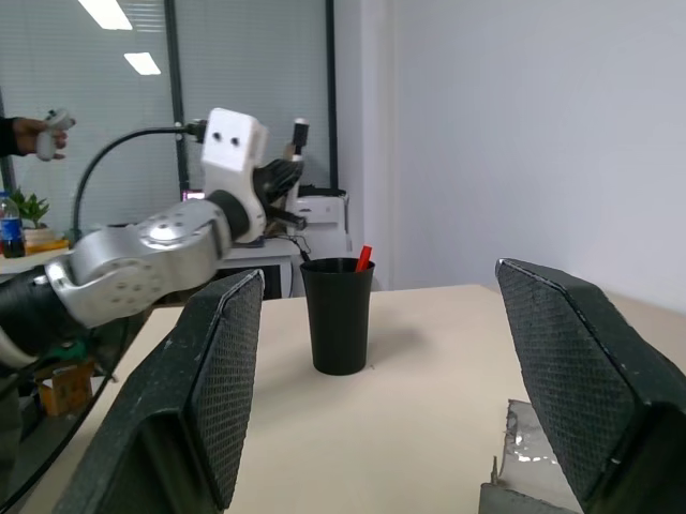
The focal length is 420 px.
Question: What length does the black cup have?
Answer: 131 mm

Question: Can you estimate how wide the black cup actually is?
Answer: 62 mm

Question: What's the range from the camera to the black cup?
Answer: 437 mm

